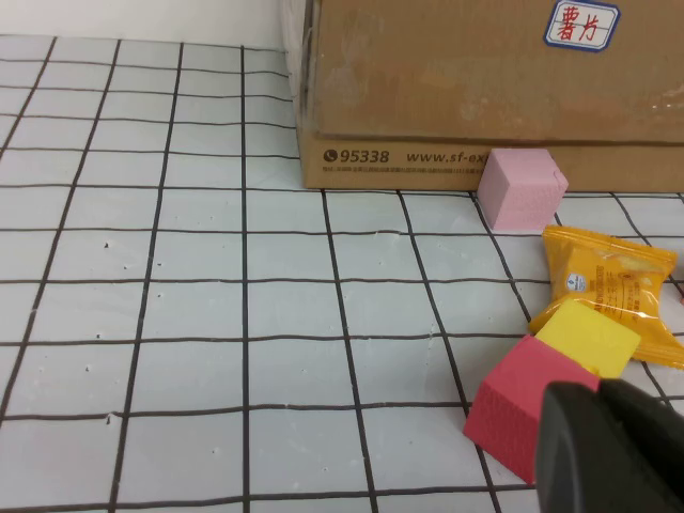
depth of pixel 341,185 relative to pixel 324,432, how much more Approx. 134 millimetres.
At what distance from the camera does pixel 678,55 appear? Approx. 373 millimetres.
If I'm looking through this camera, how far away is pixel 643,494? Approx. 76 millimetres.
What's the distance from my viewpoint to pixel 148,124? Approx. 461 millimetres.
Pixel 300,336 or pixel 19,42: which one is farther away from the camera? Pixel 19,42.
